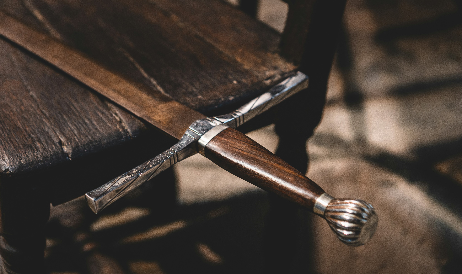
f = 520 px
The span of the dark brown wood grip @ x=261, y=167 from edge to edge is 3 centimetres.
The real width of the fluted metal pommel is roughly 4 centimetres.
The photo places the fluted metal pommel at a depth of 38 centimetres.
